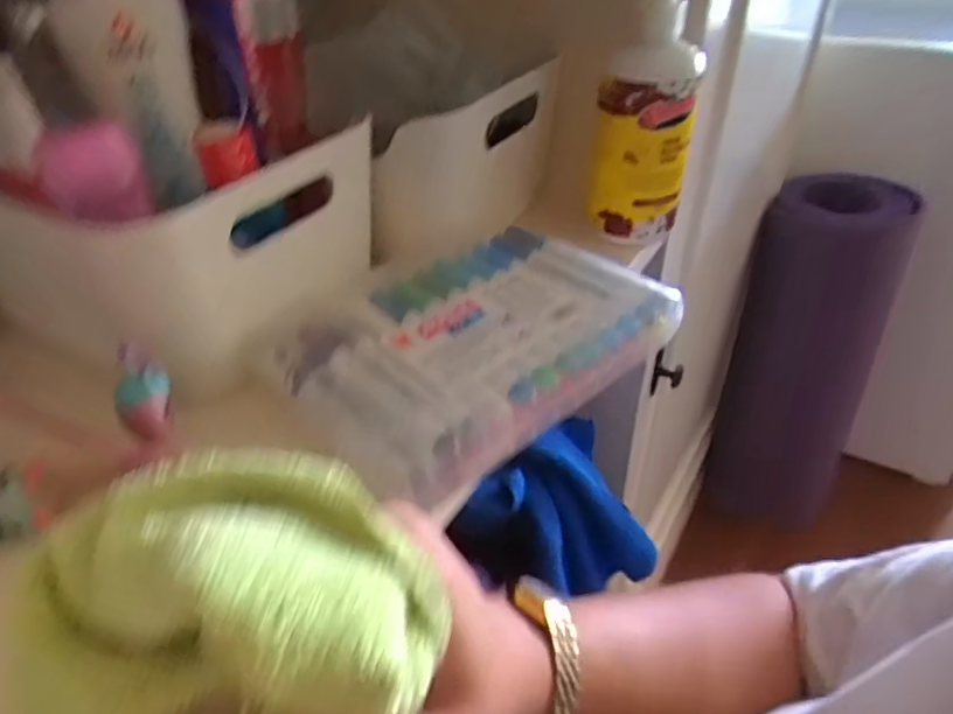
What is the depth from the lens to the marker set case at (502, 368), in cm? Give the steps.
Edge pixels: (376, 494), (663, 285)
Physical size across the view ≈ 18.0 cm
Size in pixels = √((663 − 376)² + (494 − 285)²) = 355 px
Focal length ≈ 650 px
Depth = focal length × physical size ÷ size in pixels = 650 × 18.0 ÷ 355 = 33.0 cm
